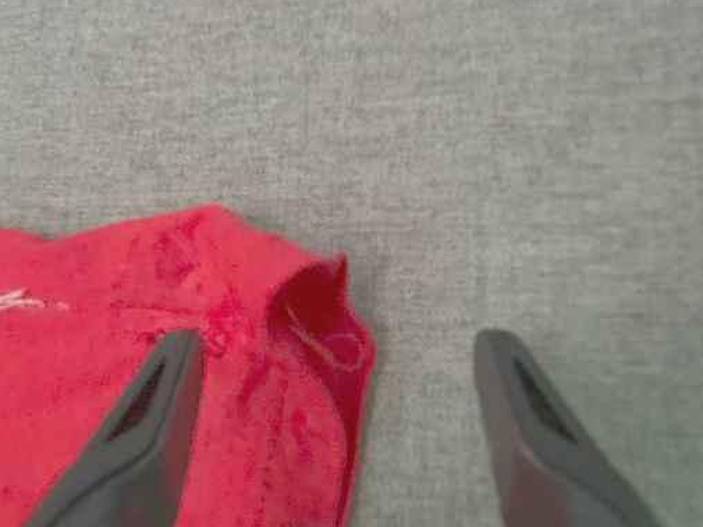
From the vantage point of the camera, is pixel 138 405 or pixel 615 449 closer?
pixel 138 405

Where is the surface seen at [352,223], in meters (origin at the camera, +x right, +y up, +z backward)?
(0.000, 0.008, -0.130)

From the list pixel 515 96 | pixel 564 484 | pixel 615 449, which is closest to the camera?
pixel 564 484

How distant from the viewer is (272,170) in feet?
0.453

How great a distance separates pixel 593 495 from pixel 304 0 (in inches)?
4.59

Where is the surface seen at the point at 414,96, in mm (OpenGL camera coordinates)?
(12, 32, -135)

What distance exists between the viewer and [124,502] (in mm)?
74

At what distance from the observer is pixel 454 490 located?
0.113 meters

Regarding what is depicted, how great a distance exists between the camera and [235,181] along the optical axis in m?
0.139

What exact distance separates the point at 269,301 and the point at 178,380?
0.110 feet

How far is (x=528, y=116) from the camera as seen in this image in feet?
0.421

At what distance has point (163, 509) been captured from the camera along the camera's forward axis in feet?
0.270

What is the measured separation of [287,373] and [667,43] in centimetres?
9.1

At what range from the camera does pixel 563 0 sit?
0.134 m

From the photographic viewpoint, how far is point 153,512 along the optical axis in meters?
0.081

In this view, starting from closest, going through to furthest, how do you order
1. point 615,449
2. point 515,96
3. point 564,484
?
point 564,484, point 615,449, point 515,96

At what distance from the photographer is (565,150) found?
0.409 feet

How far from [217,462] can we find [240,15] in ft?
0.314

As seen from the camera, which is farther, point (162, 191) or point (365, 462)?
point (162, 191)

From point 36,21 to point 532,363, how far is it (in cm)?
14.6

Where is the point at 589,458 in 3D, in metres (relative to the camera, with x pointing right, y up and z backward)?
(0.028, -0.023, -0.080)

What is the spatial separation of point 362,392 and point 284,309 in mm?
21

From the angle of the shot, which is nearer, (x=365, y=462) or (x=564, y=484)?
(x=564, y=484)
